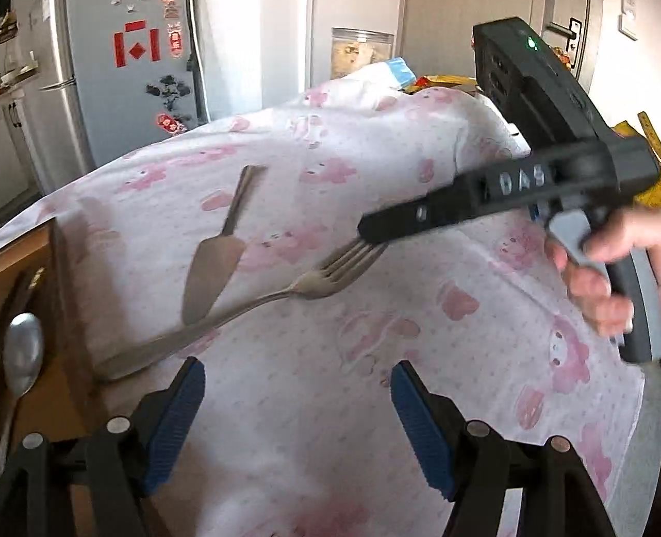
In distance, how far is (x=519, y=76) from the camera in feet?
0.379

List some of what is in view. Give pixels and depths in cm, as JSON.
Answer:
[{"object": "fork", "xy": [247, 305], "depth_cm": 18.8}]

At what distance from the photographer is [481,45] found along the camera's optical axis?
0.134 m

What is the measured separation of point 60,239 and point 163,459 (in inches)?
9.20

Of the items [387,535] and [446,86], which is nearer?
[387,535]

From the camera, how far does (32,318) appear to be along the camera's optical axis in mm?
124

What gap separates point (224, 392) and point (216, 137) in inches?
13.32

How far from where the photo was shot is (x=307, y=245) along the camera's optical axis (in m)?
0.233

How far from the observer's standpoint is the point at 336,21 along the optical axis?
2.607ft

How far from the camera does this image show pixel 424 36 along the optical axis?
110.6cm

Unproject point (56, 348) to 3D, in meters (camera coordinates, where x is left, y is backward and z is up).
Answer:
(0.162, -0.132, -0.047)

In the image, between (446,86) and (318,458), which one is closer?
(318,458)

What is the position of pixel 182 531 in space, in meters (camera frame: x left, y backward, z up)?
(0.061, -0.091, -0.116)

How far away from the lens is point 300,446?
13.1 cm

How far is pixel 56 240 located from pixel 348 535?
277 millimetres

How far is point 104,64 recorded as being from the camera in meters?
0.504

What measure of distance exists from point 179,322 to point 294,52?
871mm

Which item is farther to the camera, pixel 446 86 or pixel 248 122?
pixel 248 122
